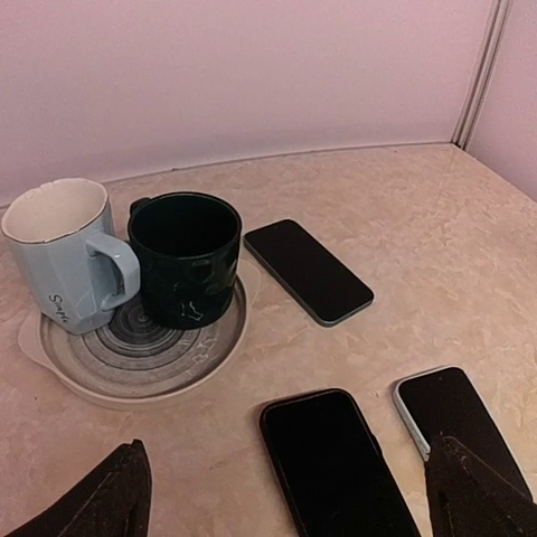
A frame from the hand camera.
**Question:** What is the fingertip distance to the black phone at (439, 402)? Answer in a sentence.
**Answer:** It measures 250 mm.

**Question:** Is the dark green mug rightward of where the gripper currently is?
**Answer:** No.

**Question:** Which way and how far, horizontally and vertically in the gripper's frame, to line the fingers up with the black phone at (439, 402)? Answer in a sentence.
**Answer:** It's 130 mm right and 144 mm down.

